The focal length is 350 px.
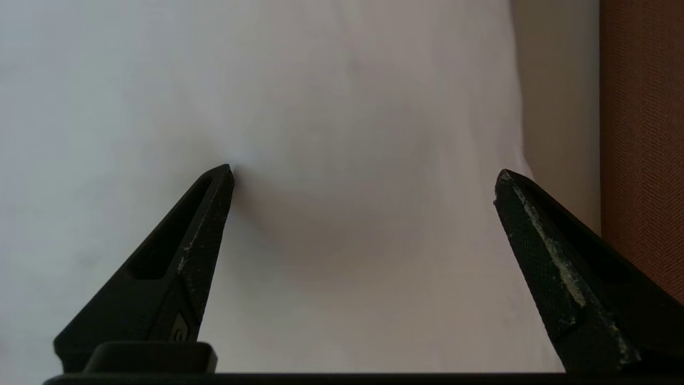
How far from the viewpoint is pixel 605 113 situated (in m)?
0.352

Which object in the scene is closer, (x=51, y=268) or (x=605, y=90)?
(x=51, y=268)

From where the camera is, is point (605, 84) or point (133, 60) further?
point (605, 84)

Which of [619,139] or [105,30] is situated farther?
[619,139]

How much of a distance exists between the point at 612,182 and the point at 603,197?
0.75 inches

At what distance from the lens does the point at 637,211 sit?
0.325 metres

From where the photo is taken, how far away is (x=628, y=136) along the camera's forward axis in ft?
1.087

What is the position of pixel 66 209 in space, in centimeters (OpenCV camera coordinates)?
(-9.5, 0.5, 11.7)

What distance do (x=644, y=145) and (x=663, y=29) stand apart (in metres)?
0.102

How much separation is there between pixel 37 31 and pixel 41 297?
0.091 meters

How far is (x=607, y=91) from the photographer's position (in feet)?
1.147

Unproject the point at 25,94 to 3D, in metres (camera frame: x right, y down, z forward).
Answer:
(-0.106, -0.033, 0.114)

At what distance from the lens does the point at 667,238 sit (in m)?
0.302

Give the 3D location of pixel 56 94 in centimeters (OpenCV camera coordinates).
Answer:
(-9.4, -3.3, 11.2)

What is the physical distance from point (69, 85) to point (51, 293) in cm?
7.3

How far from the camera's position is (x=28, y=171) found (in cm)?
11.6

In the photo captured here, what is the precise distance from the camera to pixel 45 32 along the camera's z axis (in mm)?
111

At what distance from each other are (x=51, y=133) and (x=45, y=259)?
0.045 m

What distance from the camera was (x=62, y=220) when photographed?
118 mm

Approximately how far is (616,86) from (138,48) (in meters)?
0.416

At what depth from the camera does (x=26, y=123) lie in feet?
0.376
